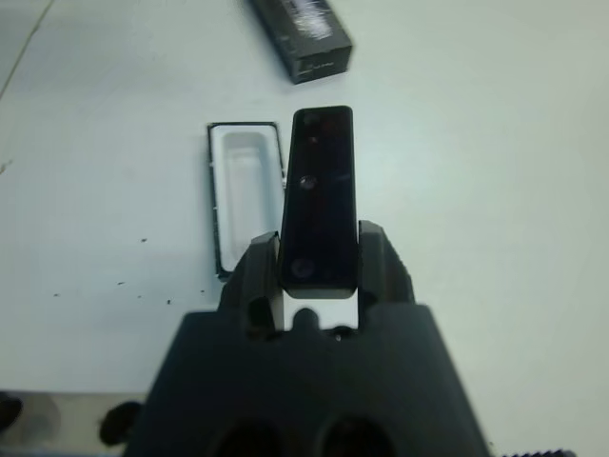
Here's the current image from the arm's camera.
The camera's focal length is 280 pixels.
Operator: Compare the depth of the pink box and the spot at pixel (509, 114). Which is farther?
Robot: can't see any pink box
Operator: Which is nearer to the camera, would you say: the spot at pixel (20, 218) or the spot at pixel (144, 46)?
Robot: spot at pixel (20, 218)
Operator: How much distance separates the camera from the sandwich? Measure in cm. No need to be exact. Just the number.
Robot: sandwich not found
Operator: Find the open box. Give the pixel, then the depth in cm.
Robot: (243, 195), 20 centimetres
